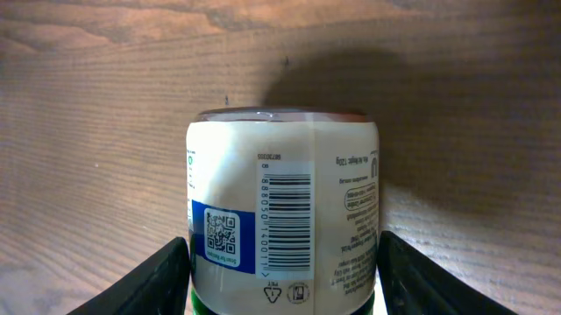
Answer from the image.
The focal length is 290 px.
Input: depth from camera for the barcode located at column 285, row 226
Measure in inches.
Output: 3.0
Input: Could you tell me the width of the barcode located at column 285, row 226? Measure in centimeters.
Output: 1.5
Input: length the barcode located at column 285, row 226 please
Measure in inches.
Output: 1.3
